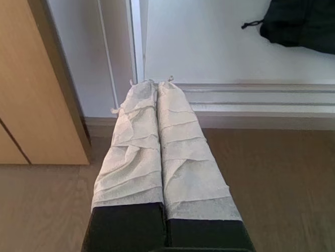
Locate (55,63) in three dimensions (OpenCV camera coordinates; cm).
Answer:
(-18.8, -10.3, 52.2)

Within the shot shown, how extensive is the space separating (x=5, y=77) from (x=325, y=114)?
0.745m

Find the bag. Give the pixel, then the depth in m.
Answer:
[332,12], 0.939 m

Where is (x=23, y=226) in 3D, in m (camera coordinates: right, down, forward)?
(-0.340, 0.238, 0.741)

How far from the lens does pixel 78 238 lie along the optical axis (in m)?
0.731

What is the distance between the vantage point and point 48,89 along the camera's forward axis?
21.93 inches

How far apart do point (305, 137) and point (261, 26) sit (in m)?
0.340

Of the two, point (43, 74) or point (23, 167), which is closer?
point (43, 74)

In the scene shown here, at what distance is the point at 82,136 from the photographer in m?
0.724

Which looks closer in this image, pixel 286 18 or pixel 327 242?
pixel 327 242

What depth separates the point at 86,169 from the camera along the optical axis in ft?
2.706

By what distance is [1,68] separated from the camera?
19.93 inches

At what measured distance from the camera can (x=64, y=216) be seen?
0.760 metres

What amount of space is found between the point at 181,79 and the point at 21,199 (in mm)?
514

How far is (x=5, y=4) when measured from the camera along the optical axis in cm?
40.5

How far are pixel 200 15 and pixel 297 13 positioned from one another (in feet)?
0.901

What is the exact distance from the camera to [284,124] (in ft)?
2.935

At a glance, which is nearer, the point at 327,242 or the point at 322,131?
the point at 327,242
